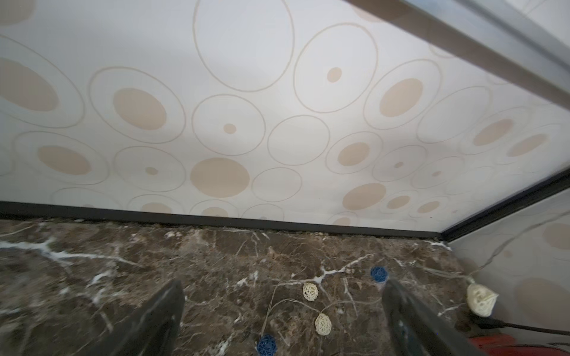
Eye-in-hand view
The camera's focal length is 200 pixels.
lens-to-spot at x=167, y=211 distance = 411 millimeters.
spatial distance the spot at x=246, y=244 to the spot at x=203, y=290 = 107 millimeters.
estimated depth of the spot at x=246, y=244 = 412 millimeters.
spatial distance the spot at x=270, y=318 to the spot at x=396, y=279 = 334 millimeters.
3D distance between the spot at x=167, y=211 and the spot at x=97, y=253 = 120 millimeters.
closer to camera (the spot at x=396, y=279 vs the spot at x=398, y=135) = The spot at x=398, y=135.
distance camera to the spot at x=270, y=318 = 349 millimeters.
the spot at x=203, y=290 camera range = 339 millimeters.
